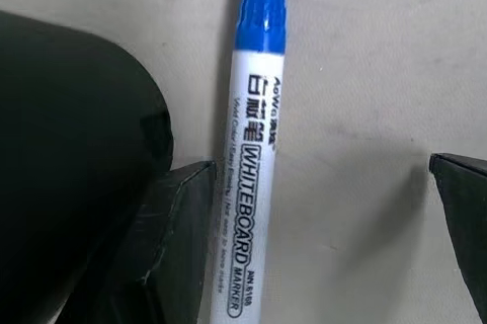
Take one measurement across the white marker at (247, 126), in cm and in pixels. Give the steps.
True size ≈ 1.3 cm
Opposite edges: (228, 125), (276, 129)
Apparent size = √((276 − 228)² + (129 − 125)²) = 48 px
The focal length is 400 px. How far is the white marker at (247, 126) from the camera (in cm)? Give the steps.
Depth = focal length × true size ÷ apparent size = 400 × 1.3 ÷ 48 = 10.8 cm
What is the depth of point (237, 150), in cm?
10.4
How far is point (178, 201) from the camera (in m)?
0.07
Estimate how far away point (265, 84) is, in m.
0.10
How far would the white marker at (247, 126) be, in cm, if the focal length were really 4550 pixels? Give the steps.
Depth = focal length × true size ÷ apparent size = 4550 × 1.3 ÷ 48 = 123.2 cm
